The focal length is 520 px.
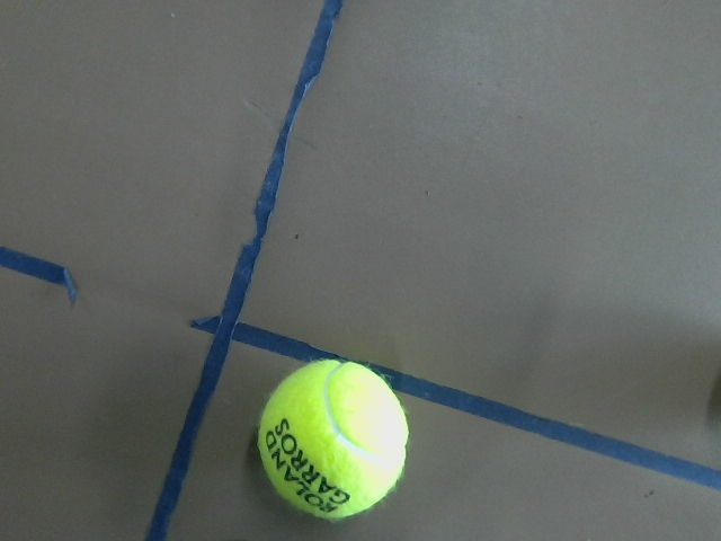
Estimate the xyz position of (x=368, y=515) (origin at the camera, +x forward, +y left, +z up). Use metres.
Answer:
(0.278, -0.004, -0.132)

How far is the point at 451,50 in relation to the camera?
0.287 metres

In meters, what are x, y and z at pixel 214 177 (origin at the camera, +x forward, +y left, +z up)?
(0.283, 0.080, 0.050)

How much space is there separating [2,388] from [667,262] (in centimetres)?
36.6

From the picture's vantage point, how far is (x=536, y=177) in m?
0.285

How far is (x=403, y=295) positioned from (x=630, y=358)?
127mm

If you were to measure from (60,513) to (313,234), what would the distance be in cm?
20.0

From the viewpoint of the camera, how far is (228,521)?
27.7 cm

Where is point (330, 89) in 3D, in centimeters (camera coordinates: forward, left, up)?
(28.5, 1.7, 9.8)

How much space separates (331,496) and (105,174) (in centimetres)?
20.4

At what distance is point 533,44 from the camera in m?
0.288

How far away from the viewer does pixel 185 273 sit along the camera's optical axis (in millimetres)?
281

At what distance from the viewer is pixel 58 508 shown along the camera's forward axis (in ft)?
0.905

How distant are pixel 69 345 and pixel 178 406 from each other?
0.067 meters

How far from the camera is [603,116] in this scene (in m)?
0.287

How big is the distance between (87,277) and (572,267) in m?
0.263

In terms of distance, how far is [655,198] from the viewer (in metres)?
0.285

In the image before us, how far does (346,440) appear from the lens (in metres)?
0.217
